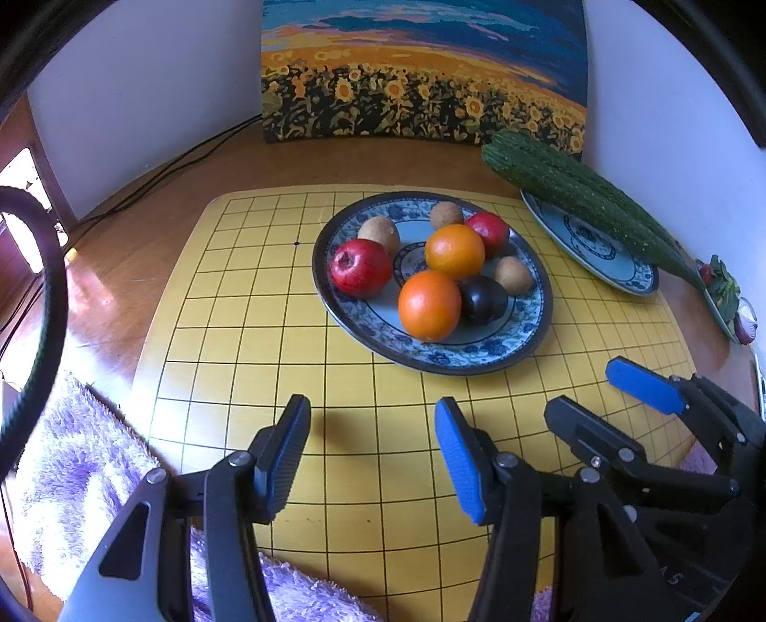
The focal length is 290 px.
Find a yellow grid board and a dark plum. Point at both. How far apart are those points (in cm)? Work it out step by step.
Yellow grid board: at (239, 335), depth ≈ 14.9 cm
Dark plum: at (484, 298), depth ≈ 13.8 cm
Offset across the image ≈ 12.9 cm
Depth offset = 14.9 - 13.8 = 1.1 cm
Distance = √(offset across the image² + depth offset²) = √(12.9² + 1.1²) = 12.9 cm
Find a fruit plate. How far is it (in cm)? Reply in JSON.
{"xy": [526, 329], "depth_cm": 14.9}
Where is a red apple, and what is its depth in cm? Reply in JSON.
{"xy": [359, 267], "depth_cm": 14.0}
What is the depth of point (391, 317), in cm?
15.5
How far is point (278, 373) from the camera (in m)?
0.139
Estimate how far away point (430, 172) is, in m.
0.265
